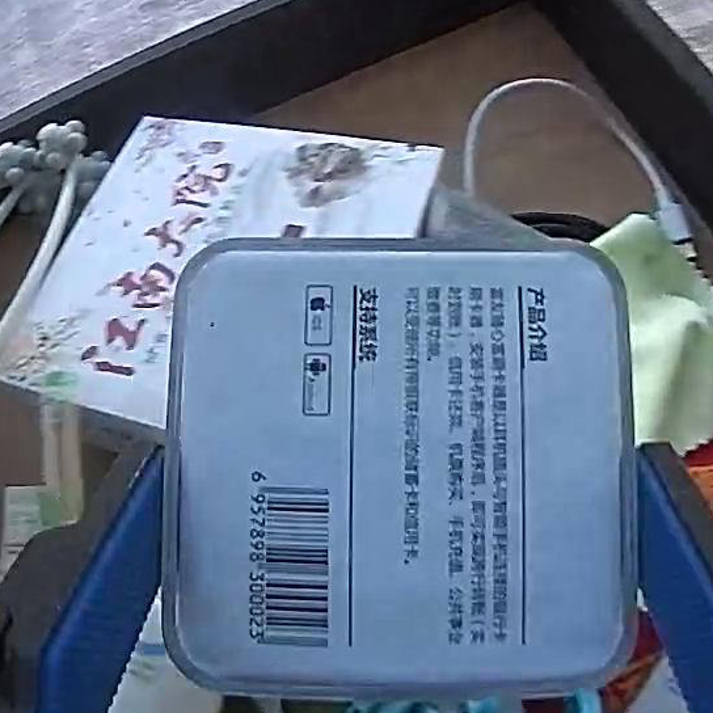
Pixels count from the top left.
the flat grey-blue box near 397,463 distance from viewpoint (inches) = 4.3
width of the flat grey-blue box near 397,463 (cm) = 6.8
